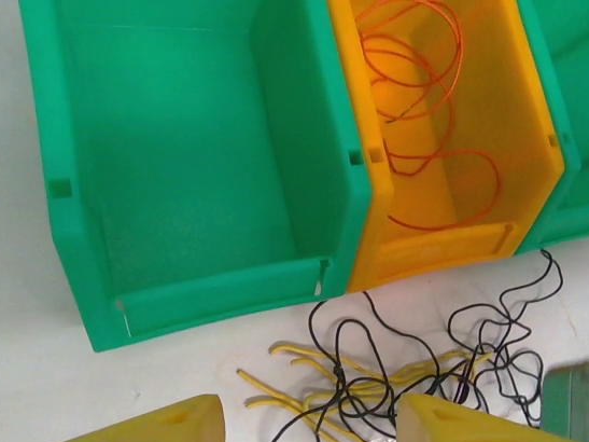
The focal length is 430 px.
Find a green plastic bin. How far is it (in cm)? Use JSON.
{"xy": [202, 161], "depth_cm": 23.3}
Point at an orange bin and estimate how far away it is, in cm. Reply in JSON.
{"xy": [476, 216], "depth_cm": 27.0}
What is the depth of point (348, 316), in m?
0.25
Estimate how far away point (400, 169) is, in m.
0.28
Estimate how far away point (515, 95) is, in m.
0.23
